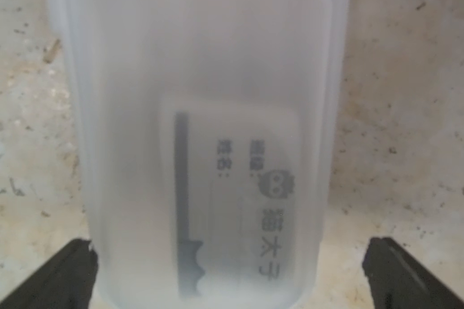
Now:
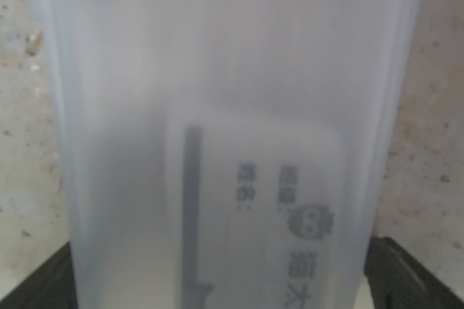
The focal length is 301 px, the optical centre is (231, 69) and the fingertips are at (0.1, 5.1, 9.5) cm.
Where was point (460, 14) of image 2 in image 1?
[391, 15]
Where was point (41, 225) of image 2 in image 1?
[58, 206]
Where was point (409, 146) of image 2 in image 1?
[360, 124]
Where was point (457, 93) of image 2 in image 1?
[395, 79]
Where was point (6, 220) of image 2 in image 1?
[27, 203]
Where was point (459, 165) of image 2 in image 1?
[403, 139]
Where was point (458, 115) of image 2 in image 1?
[398, 97]
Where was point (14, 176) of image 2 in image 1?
[34, 164]
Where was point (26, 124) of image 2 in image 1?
[44, 120]
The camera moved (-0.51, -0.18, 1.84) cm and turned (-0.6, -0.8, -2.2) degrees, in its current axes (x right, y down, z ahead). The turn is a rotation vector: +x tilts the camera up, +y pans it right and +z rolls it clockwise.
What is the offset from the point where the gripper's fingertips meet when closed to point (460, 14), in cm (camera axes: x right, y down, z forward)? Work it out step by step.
In image 1: (391, 15)
Lens distortion: small
With the camera's turn undone = (391, 15) rotated by (0.6, 0.8, 2.2) degrees = (399, 18)
Parallax in x = 399 - 460 = -61 px
Pixels from centre = 399 - 231 = 168 px
Depth = (focal length * move right - pixels from centre * move ahead) / parallax = (301 * (-0.51) - 168 * 1.84) / (-61) = (-153.51 - 309.12) / (-61) = -462.63 / (-61) = 7.6 cm
Right of the camera = (x - centre x) * depth / focal length = (460 - 231) * 7.6 / 301 = 5.8 cm
Down from the camera = (y - centre y) * depth / focal length = (14 - 69) * 7.6 / 301 = -1.4 cm
Offset = (right, down, depth) - fingertips = (5.8, -1.4, 7.6) - (0.1, 5.1, 9.5) = (5.7, -6.5, -1.9) cm
Is that point where the fingertips would close? no
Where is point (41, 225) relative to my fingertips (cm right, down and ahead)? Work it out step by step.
In image 1: (58, 206)
Lens distortion: small
With the camera's turn undone = (58, 206) rotated by (0.6, 0.8, 2.2) degrees = (59, 195)
Parallax in y = 195 - 225 = -30 px
Pixels from centre = 195 - 69 = 126 px
Depth = (focal length * move down - pixels from centre * move ahead) / parallax = (301 * (-0.18) - 126 * 1.84) / (-30) = (-54.18 - 231.84) / (-30) = -286.02 / (-30) = 9.5 cm
Right of the camera ≈ -6.0 cm
Down from the camera ≈ 4.6 cm
Offset = (right, down, depth) - fingertips = (-6.0, 4.6, 9.5) - (0.1, 5.1, 9.5) = (-6.1, -0.5, 0.0) cm
Is that point where the fingertips would close? no
